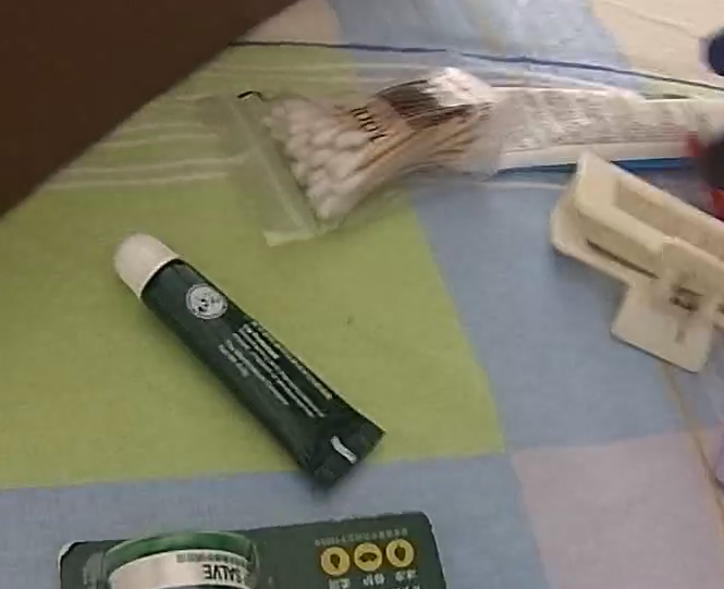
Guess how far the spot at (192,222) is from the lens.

approximately 9.3 inches

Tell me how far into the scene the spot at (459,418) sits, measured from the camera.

approximately 8.7 inches

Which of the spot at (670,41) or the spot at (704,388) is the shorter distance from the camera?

the spot at (704,388)

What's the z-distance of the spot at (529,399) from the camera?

approximately 9.1 inches

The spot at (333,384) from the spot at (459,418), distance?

approximately 1.4 inches

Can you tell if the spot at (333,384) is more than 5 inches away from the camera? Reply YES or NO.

YES

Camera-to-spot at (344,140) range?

approximately 9.6 inches

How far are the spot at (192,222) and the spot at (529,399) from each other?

approximately 4.4 inches

